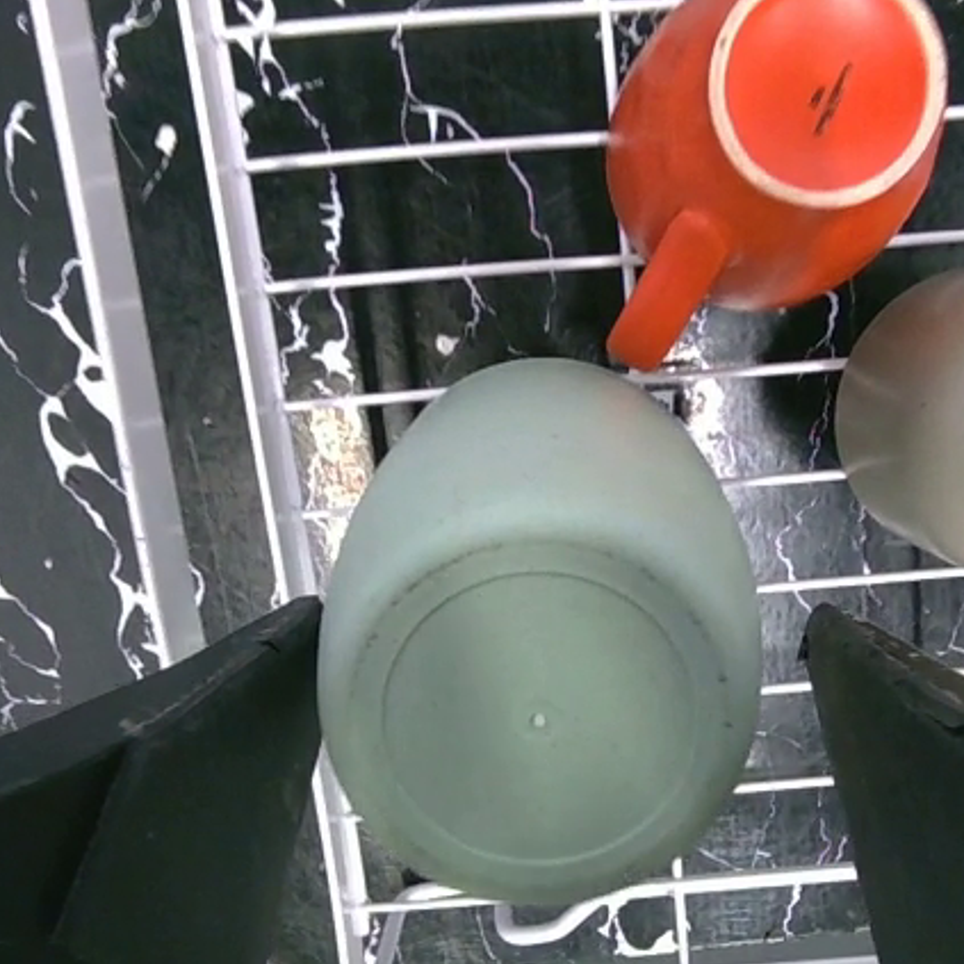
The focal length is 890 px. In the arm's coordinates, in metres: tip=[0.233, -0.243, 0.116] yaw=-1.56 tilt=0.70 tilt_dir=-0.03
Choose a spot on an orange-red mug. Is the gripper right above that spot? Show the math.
Orange-red mug: pixel (778, 115)
Going straight down, the gripper lands at: (575, 627)
Offset right in the picture ≈ 0.031 m
Offset up in the picture ≈ 0.083 m
Picture right, in the arm's axes = (cos(yaw), sin(yaw)) = (cos(-1.56), sin(-1.56)) = (0.011, -1.000)
Picture up, in the arm's axes = (-sin(yaw), cos(yaw)) = (1.000, 0.011)
Move = offset right · picture right + offset up · picture up = 0.031 · (0.011, -1.000) + 0.083 · (1.000, 0.011) = (0.083, -0.030) m
Target = tip + move = (0.233, -0.243) + (0.083, -0.030) = (0.316, -0.273) m
Length of the move = √(0.083² + (-0.030)²) = 0.088 m
Lined up (within 0.02 m)? 0.088 ≥ 0.02, so no
